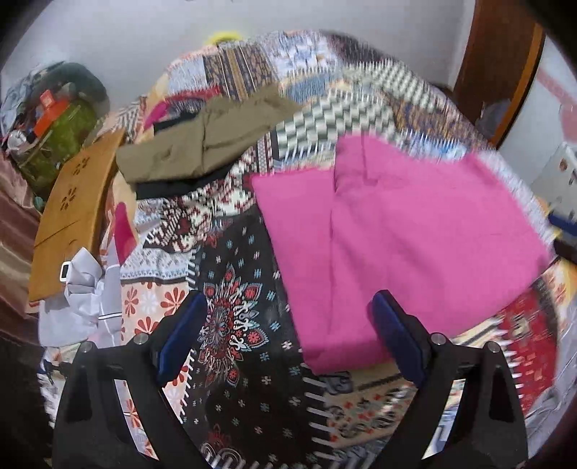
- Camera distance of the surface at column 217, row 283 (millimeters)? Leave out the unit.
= 202
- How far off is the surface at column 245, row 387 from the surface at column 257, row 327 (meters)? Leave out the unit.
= 0.045
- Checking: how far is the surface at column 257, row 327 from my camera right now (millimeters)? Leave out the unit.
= 144
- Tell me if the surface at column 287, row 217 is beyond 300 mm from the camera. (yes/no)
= no
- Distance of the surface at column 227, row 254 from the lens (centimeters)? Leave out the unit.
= 20.8
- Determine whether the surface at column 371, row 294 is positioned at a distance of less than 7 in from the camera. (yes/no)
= yes
